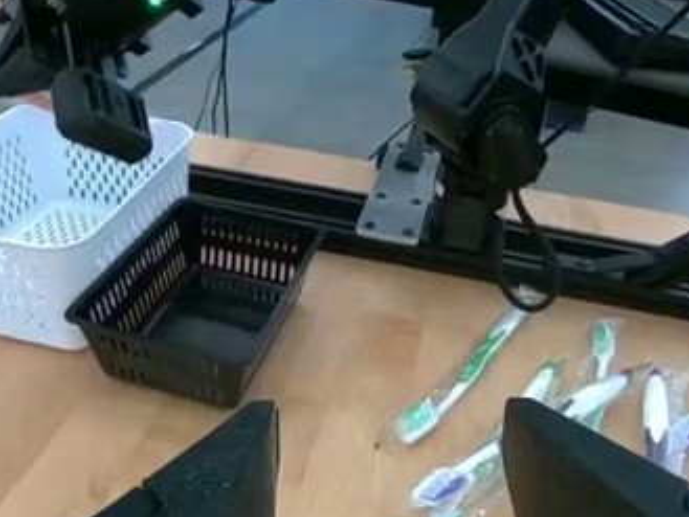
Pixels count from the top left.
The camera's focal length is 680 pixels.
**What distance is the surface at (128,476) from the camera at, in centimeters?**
34.5 cm or so.

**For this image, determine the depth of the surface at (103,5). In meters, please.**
Around 0.359 m.

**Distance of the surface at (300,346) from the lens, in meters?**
Looks like 0.444 m.

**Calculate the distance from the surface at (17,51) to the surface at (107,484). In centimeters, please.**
Straight line: 25.9 cm.

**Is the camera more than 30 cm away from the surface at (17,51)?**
yep

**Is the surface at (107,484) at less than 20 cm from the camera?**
nope

